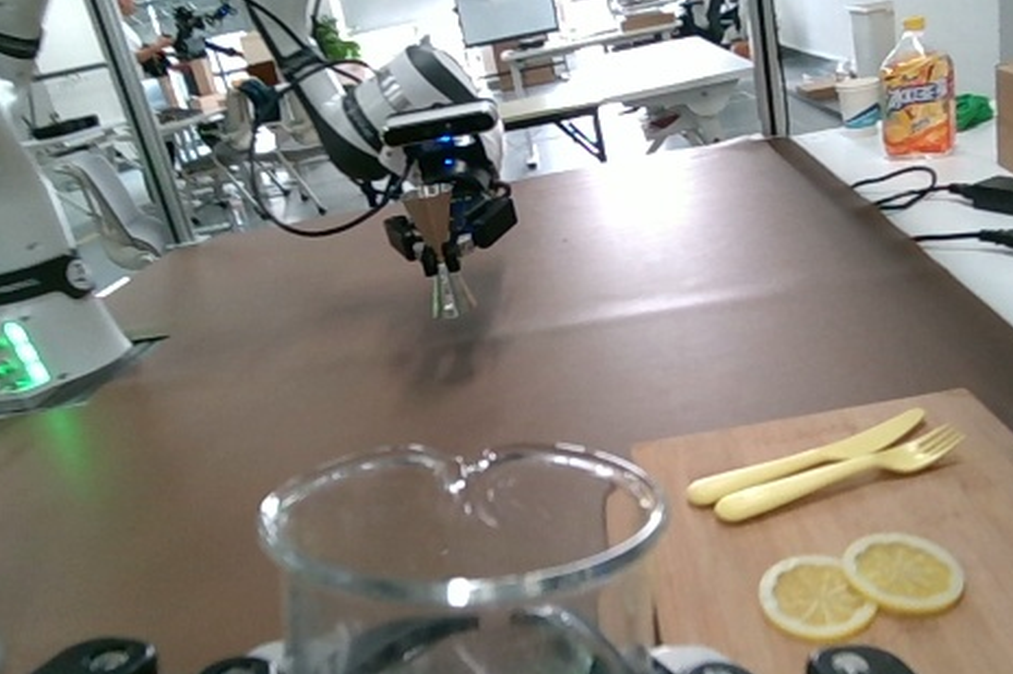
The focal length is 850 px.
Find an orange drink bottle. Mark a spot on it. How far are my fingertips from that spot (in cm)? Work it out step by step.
Where the fingertips would meet: pixel (504, 605), depth ~ 16.4 cm
Orange drink bottle: pixel (915, 70), depth ~ 120.4 cm
Ahead = object depth - fingertip depth = 120.4 - 16.4 = 104.0 cm
Right of the fingertips ~ 52.0 cm
Down from the fingertips ~ -38.6 cm
Straight-line distance = sqrt(ahead**2 + right**2 + down**2) = sqrt(104.0**2 + 52.0**2 + (-38.6)**2) = 122.5 cm
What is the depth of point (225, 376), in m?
0.933
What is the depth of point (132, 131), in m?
1.581
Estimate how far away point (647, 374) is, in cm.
74.0
